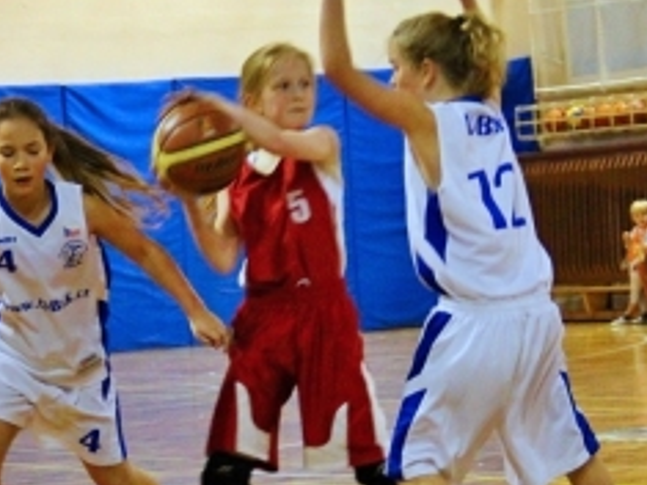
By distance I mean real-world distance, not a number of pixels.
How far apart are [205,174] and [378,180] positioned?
62.0 ft

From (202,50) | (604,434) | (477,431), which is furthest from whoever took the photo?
(202,50)

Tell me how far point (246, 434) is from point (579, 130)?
60.1ft

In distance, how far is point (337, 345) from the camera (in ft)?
19.0

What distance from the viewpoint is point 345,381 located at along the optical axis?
5773 millimetres

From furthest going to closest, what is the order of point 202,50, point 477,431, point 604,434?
point 202,50 > point 604,434 > point 477,431

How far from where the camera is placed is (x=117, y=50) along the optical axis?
946 inches

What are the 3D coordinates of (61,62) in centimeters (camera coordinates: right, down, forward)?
(-263, -182, 2375)

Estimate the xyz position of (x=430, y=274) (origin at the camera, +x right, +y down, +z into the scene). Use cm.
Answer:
(25, 7, 554)

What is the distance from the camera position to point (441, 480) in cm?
539

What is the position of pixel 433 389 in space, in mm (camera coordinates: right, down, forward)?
(253, 338, 5419)

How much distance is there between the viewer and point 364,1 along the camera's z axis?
82.0 ft

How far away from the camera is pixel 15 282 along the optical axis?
19.3ft

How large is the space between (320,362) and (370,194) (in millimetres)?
19076

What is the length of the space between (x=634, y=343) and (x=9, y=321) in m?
12.9

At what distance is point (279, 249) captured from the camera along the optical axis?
5857 mm

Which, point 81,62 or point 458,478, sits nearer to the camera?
point 458,478

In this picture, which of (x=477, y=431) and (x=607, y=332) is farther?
(x=607, y=332)

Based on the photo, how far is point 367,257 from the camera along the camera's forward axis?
2489 cm

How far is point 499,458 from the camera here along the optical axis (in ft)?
32.7

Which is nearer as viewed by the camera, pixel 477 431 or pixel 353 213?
pixel 477 431

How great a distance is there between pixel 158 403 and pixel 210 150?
29.0 ft

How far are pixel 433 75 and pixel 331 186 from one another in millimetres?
505
